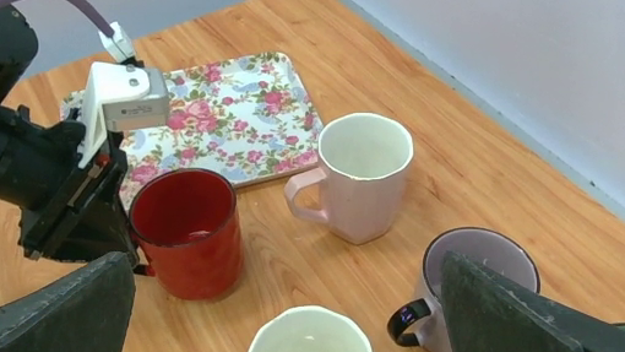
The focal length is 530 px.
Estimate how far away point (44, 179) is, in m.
0.350
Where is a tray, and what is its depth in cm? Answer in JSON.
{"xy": [245, 125], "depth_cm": 63.7}
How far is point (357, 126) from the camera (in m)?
0.487
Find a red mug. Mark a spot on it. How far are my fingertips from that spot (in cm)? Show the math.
Where the fingertips would meet: at (267, 269), depth ≈ 14.9 cm
Red mug: at (184, 220), depth ≈ 48.6 cm
Ahead = object depth - fingertip depth = 48.6 - 14.9 = 33.7 cm
Right of the fingertips ≈ -9.0 cm
Down from the fingertips ≈ -0.4 cm
Distance = sqrt(ahead^2 + right^2 + down^2) = sqrt(33.7^2 + (-9.0)^2 + (-0.4)^2) = 34.9 cm
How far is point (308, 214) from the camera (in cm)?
49.1
